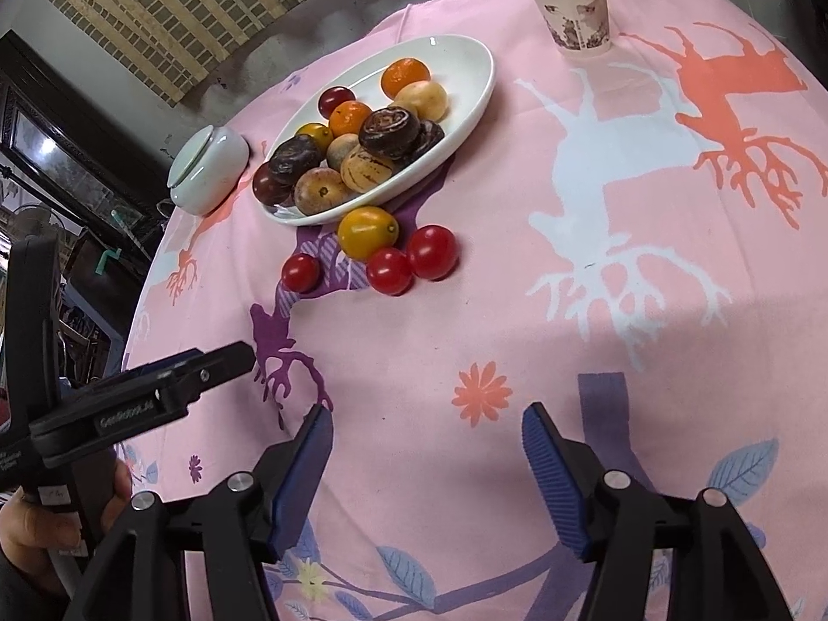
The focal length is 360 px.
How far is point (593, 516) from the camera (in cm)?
6.7
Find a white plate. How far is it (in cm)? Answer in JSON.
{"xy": [458, 62], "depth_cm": 28.3}
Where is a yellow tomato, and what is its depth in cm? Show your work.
Position in the image: (367, 231)
Edge pixels: (340, 245), (393, 216)
Apparent size = √((393 - 340)² + (245 - 216)²) = 60 px
Real size ≈ 4.0 cm
Depth = focal length × real size / apparent size = 360 × 4.0 / 60 = 24.0 cm
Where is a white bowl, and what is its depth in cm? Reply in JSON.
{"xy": [208, 167], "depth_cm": 38.1}
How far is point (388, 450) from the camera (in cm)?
19.3
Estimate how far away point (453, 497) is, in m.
0.168
